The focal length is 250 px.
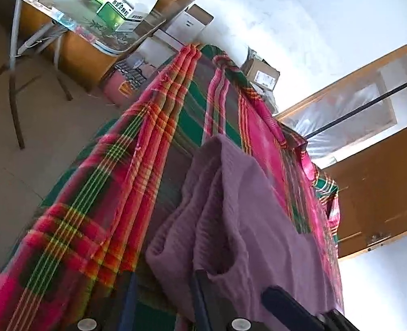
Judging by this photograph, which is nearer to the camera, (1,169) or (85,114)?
(1,169)

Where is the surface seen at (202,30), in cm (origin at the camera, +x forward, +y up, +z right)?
(136.6, 83.4, 2.4)

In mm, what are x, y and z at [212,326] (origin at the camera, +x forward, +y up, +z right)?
(73, -55, 5)

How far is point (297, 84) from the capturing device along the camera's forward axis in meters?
1.585

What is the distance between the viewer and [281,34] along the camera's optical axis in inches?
55.41

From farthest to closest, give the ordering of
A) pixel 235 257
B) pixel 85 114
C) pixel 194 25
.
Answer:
pixel 194 25
pixel 85 114
pixel 235 257

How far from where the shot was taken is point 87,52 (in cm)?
102.8

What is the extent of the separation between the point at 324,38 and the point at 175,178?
1.677 m

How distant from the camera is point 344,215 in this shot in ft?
5.461

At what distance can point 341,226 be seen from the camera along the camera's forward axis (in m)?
1.595

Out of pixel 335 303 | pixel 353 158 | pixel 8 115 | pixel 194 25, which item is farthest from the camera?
pixel 353 158

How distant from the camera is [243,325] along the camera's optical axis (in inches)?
2.83

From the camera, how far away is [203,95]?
34.1 centimetres

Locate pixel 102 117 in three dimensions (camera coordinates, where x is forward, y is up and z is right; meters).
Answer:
(1.166, 0.255, -0.498)

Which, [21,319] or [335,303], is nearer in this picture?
[21,319]

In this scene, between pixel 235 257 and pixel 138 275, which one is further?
pixel 235 257

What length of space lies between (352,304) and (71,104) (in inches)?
83.31

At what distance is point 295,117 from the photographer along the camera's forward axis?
2.031m

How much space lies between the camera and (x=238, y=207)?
0.197 meters

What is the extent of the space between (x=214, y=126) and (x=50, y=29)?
0.670 metres

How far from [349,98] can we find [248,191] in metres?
2.120

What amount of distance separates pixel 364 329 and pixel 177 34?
219.9 cm

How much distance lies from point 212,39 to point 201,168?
1533 mm
